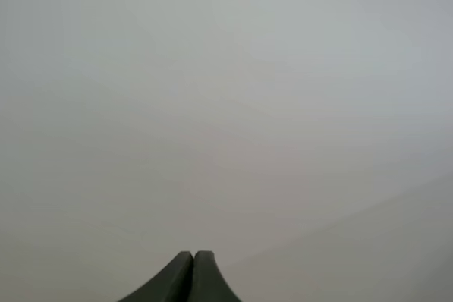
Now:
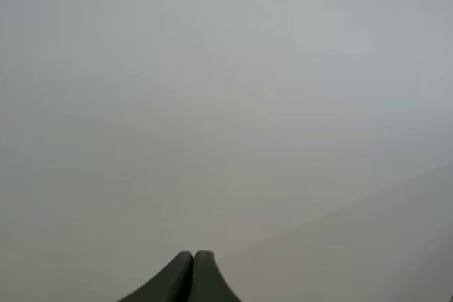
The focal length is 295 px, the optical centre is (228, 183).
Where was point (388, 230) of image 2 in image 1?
[395, 238]
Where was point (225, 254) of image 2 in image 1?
[231, 262]
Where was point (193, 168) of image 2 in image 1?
[198, 177]
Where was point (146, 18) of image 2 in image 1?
[152, 31]
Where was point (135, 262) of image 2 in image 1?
[141, 270]
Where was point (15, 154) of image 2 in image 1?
[23, 164]
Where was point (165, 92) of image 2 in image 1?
[171, 102]
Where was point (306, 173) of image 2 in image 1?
[311, 181]
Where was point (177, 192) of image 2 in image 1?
[183, 201]
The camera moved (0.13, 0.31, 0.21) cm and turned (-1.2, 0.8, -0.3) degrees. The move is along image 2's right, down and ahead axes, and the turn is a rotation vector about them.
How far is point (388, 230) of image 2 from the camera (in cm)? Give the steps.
Match in image 1: (395, 238)
Lens distortion: small
With the camera's turn undone = (395, 238) rotated by (1.2, -0.8, 0.3) degrees = (389, 232)
Parallax in y = 232 - 230 = 2 px, too small to triangulate
Estimated depth: about 44.5 cm
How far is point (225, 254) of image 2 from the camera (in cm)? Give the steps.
Match in image 1: (231, 262)
Lens distortion: small
With the camera's turn undone = (231, 262) rotated by (1.2, -0.8, 0.3) degrees = (226, 255)
Parallax in x = 226 - 225 = 1 px, too small to triangulate
Estimated depth: about 46.4 cm
